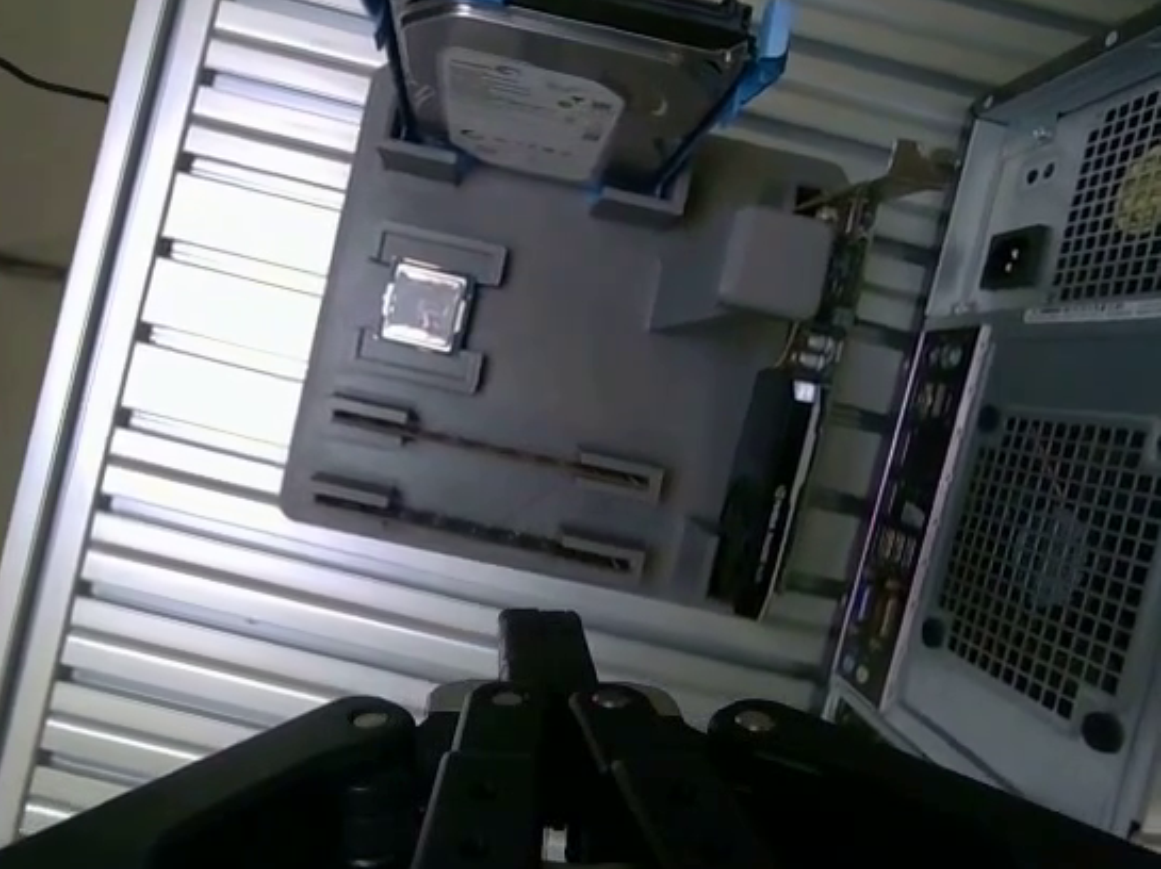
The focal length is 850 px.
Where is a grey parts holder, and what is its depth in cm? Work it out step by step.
Location: (561, 448)
Edge pixels: (512, 565), (593, 197)
Span in the image = √((593 − 512)² + (565 − 197)²) = 377 px
Physical span ≈ 16.5 cm
Distance from the camera = focal length × physical span / span in the image = 850 × 16.5 / 377 = 37.2 cm
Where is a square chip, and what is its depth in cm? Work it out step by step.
Location: (424, 309)
Edge pixels: (383, 297), (466, 317)
Span in the image = √((466 − 383)² + (317 − 297)²) = 85 px
Physical span ≈ 3.6 cm
Distance from the camera = focal length × physical span / span in the image = 850 × 3.6 / 85 = 36.0 cm
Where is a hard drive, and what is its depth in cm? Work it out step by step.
Location: (557, 71)
Edge pixels: (374, 16), (738, 111)
Span in the image = √((738 − 374)² + (111 − 16)²) = 376 px
Physical span ≈ 11.1 cm
Distance from the camera = focal length × physical span / span in the image = 850 × 11.1 / 376 = 25.1 cm
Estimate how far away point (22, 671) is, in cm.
37.8
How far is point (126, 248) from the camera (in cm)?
37.6
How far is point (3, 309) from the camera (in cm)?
112.7
